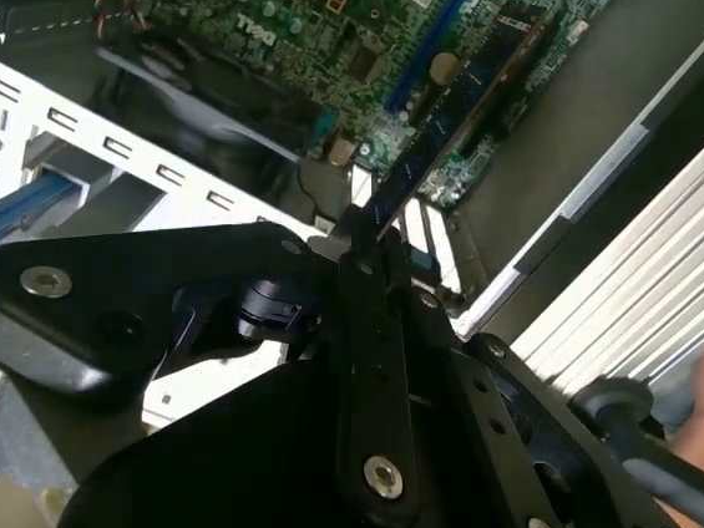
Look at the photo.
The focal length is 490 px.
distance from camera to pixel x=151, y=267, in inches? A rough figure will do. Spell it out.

three inches

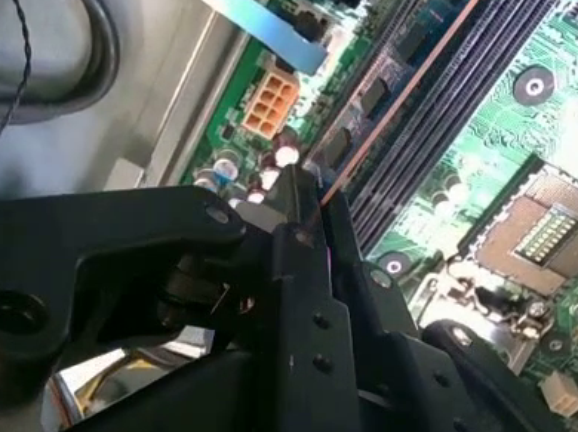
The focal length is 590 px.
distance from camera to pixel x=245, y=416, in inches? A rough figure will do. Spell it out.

three inches

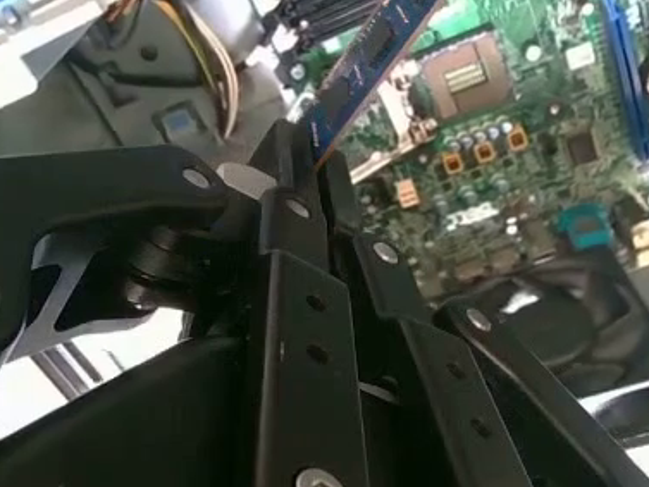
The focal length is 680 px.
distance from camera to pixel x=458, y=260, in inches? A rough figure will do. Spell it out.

seventeen inches

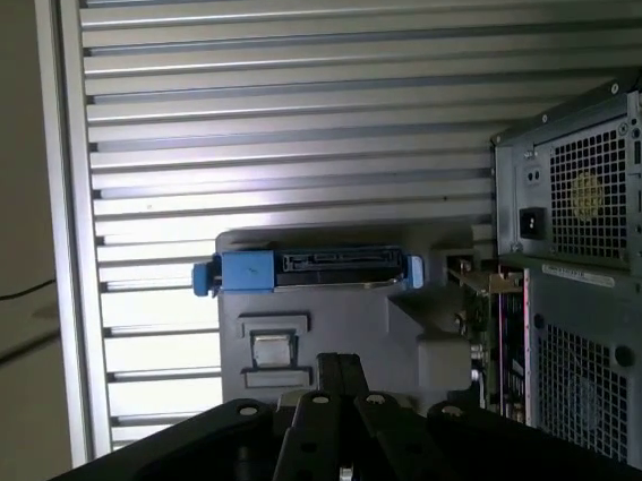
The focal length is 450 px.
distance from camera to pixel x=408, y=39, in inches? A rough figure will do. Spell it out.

fifteen inches

